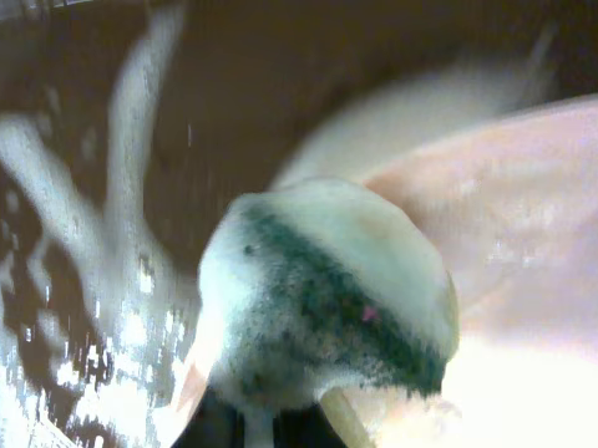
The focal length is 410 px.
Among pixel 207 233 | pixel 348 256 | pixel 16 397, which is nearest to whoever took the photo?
pixel 348 256

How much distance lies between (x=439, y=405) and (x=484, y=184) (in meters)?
0.06

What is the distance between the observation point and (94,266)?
0.11 metres

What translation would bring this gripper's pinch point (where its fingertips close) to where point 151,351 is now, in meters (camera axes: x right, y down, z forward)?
(-0.033, 0.003, 0.019)

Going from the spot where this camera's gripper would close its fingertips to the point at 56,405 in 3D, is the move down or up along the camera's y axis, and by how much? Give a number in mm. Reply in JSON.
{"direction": "down", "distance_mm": 25}

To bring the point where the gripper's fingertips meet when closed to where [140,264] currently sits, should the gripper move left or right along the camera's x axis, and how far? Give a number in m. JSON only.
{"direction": "left", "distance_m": 0.034}

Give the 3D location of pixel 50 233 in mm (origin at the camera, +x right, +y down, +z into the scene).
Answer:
(-71, 3, 110)

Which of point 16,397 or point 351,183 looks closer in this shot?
point 351,183

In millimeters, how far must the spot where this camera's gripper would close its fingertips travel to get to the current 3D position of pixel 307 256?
35

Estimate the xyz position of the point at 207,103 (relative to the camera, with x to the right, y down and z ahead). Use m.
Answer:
(-0.022, -0.029, 0.096)

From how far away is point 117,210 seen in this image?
0.10 metres

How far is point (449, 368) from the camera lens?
3.91 inches

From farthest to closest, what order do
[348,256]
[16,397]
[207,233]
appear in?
[16,397], [207,233], [348,256]

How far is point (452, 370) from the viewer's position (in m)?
0.10

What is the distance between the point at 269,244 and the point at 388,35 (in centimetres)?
5.2

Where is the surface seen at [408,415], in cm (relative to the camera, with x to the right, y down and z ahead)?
(2.7, 4.8, 10.4)

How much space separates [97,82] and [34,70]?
0.062 ft

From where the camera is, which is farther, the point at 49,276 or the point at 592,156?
the point at 49,276

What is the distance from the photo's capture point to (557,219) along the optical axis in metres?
0.09

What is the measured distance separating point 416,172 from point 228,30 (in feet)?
0.17

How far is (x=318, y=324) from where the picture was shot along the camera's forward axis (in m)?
0.07

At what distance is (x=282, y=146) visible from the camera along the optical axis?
3.79 inches

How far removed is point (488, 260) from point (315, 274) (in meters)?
0.04

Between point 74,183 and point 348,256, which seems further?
point 74,183

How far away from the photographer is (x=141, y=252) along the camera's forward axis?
0.11 meters

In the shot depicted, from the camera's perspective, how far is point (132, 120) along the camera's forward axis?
0.327 feet

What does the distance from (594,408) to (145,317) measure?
0.368 ft
